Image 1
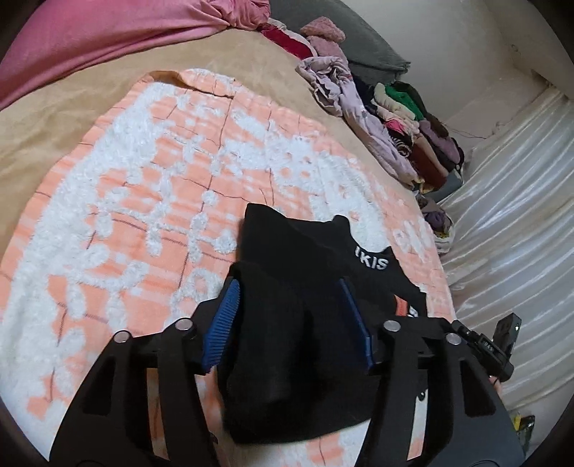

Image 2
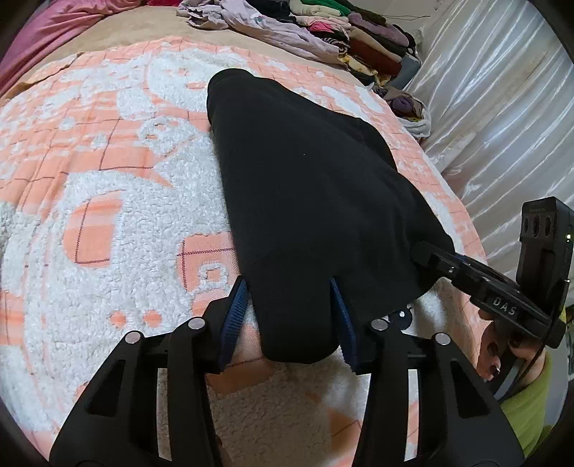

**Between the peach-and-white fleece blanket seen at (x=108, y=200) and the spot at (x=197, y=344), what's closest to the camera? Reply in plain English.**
Between the peach-and-white fleece blanket seen at (x=108, y=200) and the spot at (x=197, y=344), the lens is nearest to the spot at (x=197, y=344).

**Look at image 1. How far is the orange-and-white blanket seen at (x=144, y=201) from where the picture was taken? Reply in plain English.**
The range from the camera to the orange-and-white blanket seen at (x=144, y=201) is 157 mm.

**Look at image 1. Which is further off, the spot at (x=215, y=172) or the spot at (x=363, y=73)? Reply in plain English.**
Measured from the camera, the farther of the spot at (x=215, y=172) and the spot at (x=363, y=73) is the spot at (x=363, y=73).

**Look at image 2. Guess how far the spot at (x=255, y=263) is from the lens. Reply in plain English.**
From the lens, the spot at (x=255, y=263) is about 112 mm away.

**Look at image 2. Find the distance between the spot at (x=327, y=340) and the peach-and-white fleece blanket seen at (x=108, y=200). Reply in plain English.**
The distance separating the spot at (x=327, y=340) and the peach-and-white fleece blanket seen at (x=108, y=200) is roughly 165 mm.

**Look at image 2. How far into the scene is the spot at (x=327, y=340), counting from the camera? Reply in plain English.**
The image puts the spot at (x=327, y=340) at a depth of 97 mm.

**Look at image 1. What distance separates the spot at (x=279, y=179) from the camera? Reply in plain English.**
The spot at (x=279, y=179) lies at roughly 291 mm from the camera.

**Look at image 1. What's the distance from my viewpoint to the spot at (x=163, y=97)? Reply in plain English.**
The spot at (x=163, y=97) lies at roughly 230 mm from the camera.

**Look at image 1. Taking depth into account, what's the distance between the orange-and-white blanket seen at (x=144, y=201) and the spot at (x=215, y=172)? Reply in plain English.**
Going straight from the orange-and-white blanket seen at (x=144, y=201) to the spot at (x=215, y=172) covers 90 mm.

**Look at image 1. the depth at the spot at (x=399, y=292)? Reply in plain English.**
The scene depth at the spot at (x=399, y=292) is 320 mm.

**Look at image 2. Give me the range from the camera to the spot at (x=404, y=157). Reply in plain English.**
The depth of the spot at (x=404, y=157) is 374 mm.

